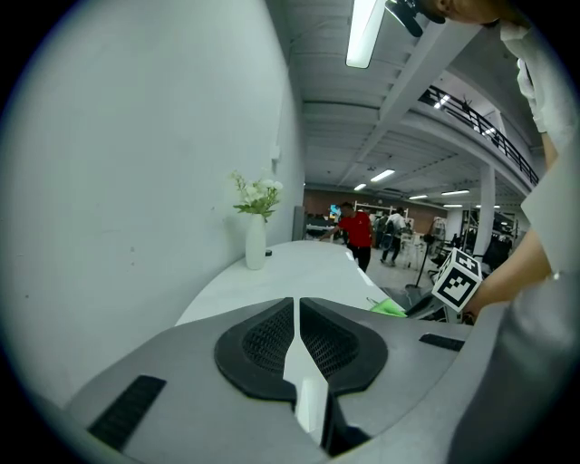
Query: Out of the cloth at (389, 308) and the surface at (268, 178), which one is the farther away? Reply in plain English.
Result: Seen from the camera, of the cloth at (389, 308) and the surface at (268, 178) the further one is the surface at (268, 178).
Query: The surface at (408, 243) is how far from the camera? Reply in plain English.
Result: The camera sees the surface at (408, 243) at a depth of 370.0 cm.
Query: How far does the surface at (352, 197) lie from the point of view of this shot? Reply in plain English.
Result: The estimated depth of the surface at (352, 197) from the camera is 425.3 cm.
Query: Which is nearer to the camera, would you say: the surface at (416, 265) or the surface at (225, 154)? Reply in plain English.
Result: Measured from the camera, the closer of the surface at (416, 265) and the surface at (225, 154) is the surface at (225, 154).
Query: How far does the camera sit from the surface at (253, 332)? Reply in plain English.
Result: The depth of the surface at (253, 332) is 6.3 cm.
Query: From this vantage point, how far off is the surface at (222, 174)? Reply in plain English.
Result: The depth at the surface at (222, 174) is 40.9 cm.
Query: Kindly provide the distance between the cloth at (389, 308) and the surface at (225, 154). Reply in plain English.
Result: The distance from the cloth at (389, 308) to the surface at (225, 154) is 65.7 cm.
